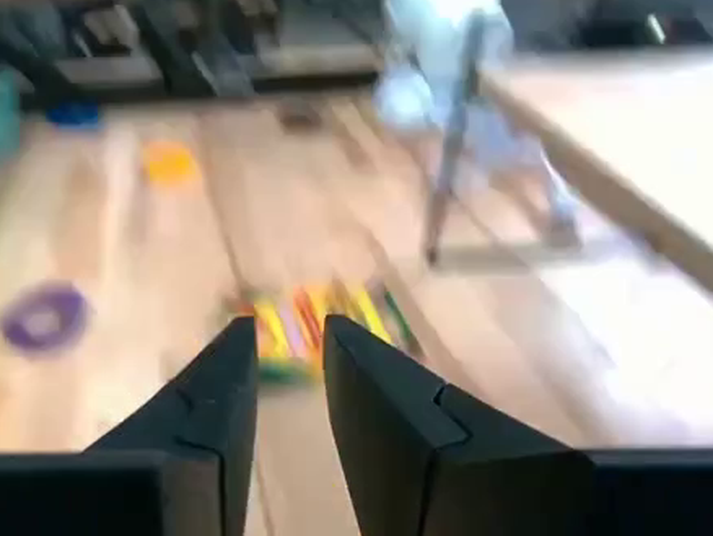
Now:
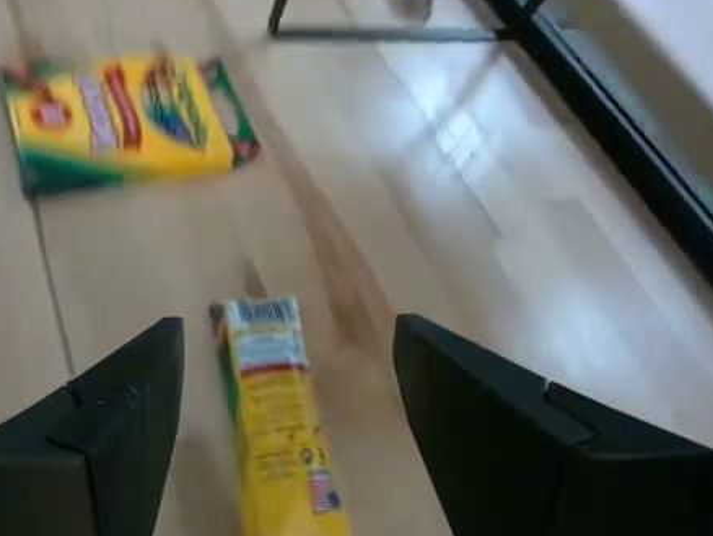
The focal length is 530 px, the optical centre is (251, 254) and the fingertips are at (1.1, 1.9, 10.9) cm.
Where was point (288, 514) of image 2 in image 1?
out of view
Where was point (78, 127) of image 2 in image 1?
[276, 336]
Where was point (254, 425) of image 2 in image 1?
out of view
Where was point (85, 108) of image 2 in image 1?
[281, 322]
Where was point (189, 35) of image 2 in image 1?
[359, 265]
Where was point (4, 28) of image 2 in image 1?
[224, 268]
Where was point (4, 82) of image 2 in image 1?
[224, 304]
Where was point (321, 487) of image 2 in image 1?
out of view
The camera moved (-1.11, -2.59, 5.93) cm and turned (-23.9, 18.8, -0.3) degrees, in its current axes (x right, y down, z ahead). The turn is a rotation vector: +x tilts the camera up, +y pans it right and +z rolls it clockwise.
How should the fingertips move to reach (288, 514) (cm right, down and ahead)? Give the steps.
In image 1: out of view, so can't triangulate
Depth by eye: about 17.4 cm
Right of the camera = (x - centre x) * depth / focal length = (288 - 251) * 17.4 / 530 = 1.2 cm
Down from the camera = (y - centre y) * depth / focal length = (514 - 254) * 17.4 / 530 = 8.5 cm
From the fingertips = (right, down, depth) - fingertips = (1.2, 8.5, 17.4) - (1.1, 1.9, 10.9) = (0.1, 6.6, 6.5) cm
Is that point where the fingertips would close? no
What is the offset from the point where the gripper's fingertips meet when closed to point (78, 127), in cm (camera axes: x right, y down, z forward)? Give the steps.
In image 1: (276, 336)
Lens distortion: small
With the camera's turn undone = (276, 336) rotated by (23.9, -18.8, 0.3) degrees = (94, 107)
Parallax in y = 107 - 127 = -20 px
Pixels from centre = 107 - 254 = -147 px
Depth = (focal length * move down - pixels from centre * move ahead) / parallax = (530 * (-2.59) - (-147) * 5.93) / (-20) = (-1372.7 - (-871.71)) / (-20) = -500.99 / (-20) = 25.0 cm
Right of the camera = (x - centre x) * depth / focal length = (78 - 251) * 25.0 / 530 = -8.2 cm
Down from the camera = (y - centre y) * depth / focal length = (127 - 254) * 25.0 / 530 = -6.0 cm
From the fingertips = (right, down, depth) - fingertips = (-8.2, -6.0, 25.0) - (1.1, 1.9, 10.9) = (-9.3, -7.9, 14.1) cm
Is that point where the fingertips would close? no
